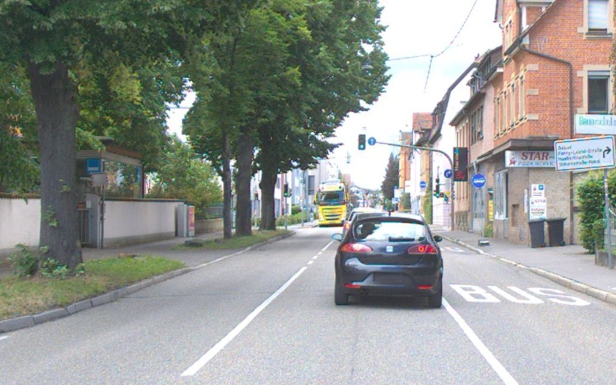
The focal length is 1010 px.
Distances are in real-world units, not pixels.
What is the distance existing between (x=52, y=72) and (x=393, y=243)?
20.3ft

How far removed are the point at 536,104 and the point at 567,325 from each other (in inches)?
1048

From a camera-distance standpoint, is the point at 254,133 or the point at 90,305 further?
the point at 254,133

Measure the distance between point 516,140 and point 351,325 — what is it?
26.5m

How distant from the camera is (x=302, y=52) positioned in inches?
1854

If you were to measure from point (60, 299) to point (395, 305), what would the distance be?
5315 millimetres

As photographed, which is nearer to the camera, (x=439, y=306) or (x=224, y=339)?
(x=224, y=339)

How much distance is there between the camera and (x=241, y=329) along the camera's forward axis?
13.2 meters

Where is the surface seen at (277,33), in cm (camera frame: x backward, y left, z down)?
(-4118, 120, -613)

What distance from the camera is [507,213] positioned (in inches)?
1809

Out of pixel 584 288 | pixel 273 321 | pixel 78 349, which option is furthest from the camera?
pixel 584 288

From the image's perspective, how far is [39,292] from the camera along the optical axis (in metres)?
16.4

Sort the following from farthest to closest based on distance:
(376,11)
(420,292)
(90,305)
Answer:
(376,11) > (90,305) > (420,292)

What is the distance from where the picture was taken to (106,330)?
45.1 ft

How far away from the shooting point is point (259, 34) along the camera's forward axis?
3969 centimetres

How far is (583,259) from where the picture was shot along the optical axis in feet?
92.9

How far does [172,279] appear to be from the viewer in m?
23.4

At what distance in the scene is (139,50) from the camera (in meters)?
17.9

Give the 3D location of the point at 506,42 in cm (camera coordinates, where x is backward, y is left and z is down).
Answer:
(-4558, -907, -654)

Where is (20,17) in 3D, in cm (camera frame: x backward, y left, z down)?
(-1641, 451, -263)

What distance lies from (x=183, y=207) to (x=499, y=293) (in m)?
34.7

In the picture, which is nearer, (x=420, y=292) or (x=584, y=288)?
(x=420, y=292)

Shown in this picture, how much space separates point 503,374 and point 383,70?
2069 inches
